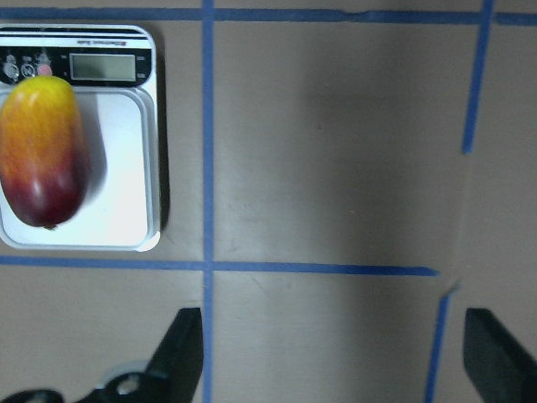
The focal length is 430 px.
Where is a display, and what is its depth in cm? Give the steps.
Pixel: (103, 68)
Edges: (71, 67), (134, 67)
Size in pixels = 134 − 71 = 63 px
Real size ≈ 5.5 cm
Distance = focal length × real size ÷ size in pixels = 430 × 5.5 ÷ 63 = 37.5 cm
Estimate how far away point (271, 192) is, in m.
0.415
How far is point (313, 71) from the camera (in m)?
0.392
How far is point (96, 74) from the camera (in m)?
0.377
